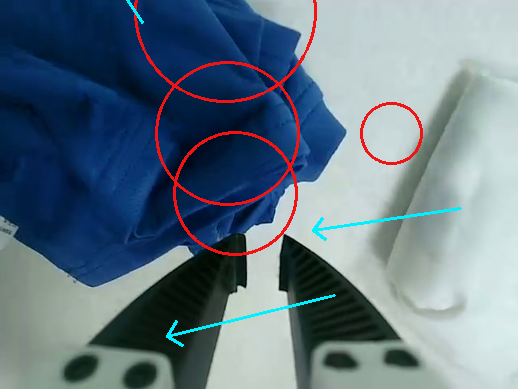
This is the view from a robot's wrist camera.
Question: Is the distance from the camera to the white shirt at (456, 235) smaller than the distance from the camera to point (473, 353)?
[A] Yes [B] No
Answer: [A]

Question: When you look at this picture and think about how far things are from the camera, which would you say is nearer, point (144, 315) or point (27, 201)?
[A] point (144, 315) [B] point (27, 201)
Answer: [A]

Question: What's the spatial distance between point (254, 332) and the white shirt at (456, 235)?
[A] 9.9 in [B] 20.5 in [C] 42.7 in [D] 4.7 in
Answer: [D]

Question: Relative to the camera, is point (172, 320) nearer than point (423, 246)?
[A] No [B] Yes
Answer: [B]

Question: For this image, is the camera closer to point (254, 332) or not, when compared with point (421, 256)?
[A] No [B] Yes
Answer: [A]

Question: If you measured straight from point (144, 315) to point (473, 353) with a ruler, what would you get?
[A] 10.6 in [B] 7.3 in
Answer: [B]

